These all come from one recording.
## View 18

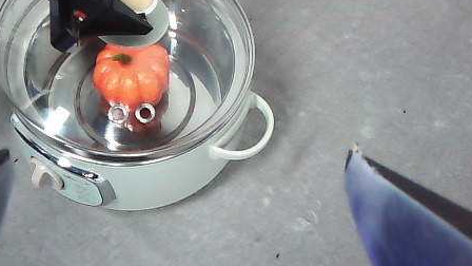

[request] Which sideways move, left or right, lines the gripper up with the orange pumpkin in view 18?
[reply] Left
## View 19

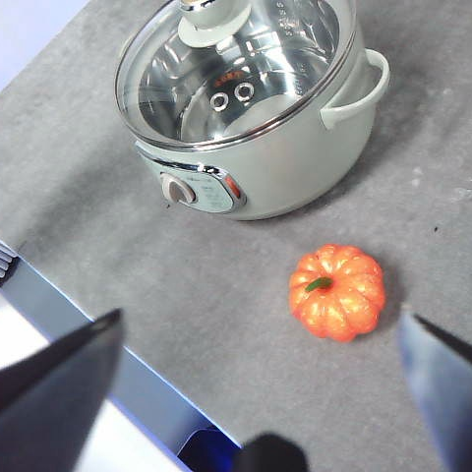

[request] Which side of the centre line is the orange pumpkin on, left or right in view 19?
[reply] Right
